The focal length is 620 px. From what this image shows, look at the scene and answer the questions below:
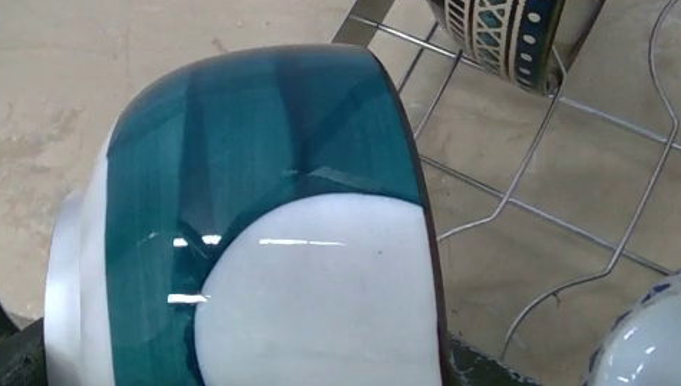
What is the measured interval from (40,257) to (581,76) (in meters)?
0.262

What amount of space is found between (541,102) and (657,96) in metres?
0.045

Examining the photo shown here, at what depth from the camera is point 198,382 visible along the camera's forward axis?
8.7 cm

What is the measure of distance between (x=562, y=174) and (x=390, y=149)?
0.607 ft

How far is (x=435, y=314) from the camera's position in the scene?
9.2 cm

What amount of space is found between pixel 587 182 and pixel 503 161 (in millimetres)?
33

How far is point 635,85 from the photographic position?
26.8cm

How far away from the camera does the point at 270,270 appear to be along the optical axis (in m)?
0.089

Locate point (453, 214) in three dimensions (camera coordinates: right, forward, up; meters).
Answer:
(0.046, 0.264, -0.009)

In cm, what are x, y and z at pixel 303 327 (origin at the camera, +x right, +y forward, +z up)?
(-0.6, 8.8, -1.9)

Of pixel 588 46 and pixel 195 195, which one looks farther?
pixel 588 46

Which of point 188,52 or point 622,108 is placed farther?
point 188,52

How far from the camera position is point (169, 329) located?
88 mm

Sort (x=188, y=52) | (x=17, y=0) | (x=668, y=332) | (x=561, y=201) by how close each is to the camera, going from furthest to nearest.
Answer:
(x=17, y=0), (x=188, y=52), (x=561, y=201), (x=668, y=332)

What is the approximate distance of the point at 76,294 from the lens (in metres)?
0.099

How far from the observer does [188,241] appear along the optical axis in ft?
0.296

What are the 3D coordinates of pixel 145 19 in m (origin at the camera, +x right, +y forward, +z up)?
(-0.105, 0.320, 0.093)

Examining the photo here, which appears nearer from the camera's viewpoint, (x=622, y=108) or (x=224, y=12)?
(x=622, y=108)

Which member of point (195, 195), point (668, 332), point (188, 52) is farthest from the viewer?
point (188, 52)

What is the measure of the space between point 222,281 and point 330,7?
0.238 meters

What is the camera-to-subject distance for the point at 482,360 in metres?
0.099

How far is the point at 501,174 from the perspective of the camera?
26.6 cm

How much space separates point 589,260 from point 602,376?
0.111 m
